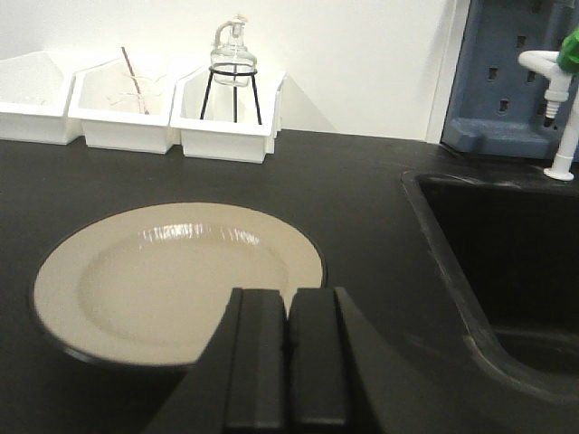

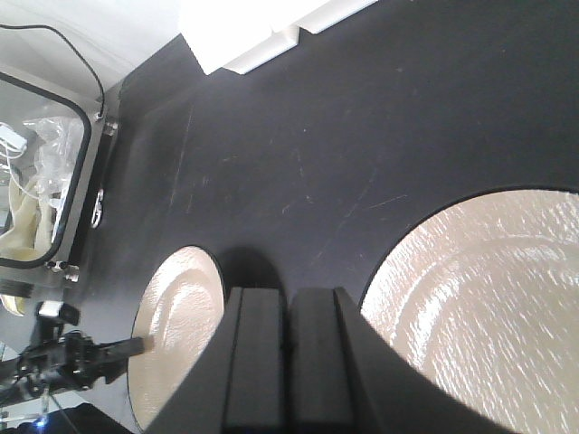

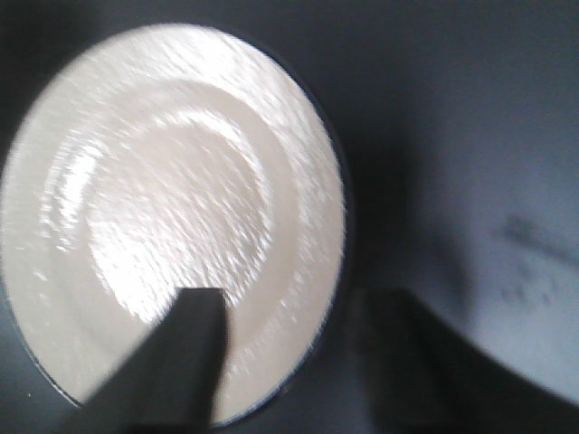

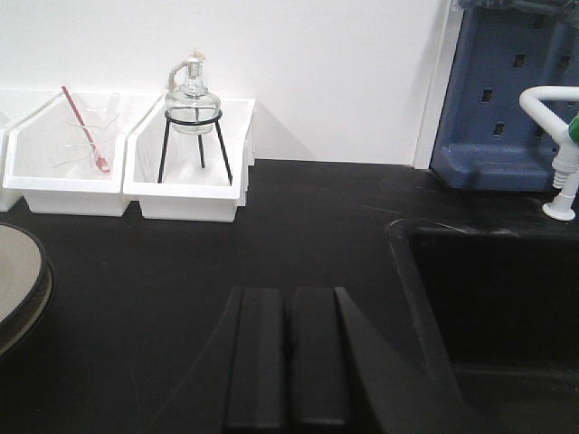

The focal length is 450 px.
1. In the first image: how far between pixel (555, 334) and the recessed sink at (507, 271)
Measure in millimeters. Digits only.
152
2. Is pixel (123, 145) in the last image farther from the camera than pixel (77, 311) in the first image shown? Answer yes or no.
yes
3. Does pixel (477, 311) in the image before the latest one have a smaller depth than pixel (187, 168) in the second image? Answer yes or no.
yes
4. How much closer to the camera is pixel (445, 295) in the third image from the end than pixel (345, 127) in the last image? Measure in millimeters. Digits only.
486
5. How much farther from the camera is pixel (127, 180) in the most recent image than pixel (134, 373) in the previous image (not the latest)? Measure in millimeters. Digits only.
516
